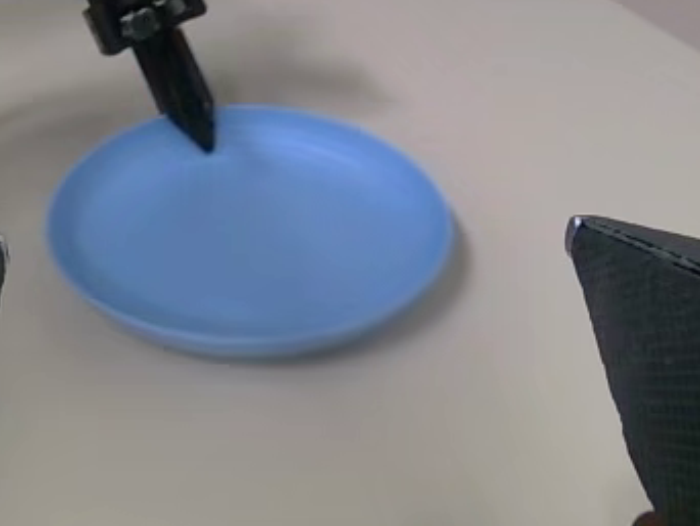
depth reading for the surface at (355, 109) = 20.4 in
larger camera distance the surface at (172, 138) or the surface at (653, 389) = the surface at (172, 138)
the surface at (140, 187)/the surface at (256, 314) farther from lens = the surface at (140, 187)
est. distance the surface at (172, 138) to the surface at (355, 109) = 5.1 in
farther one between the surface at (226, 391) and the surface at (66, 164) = the surface at (66, 164)
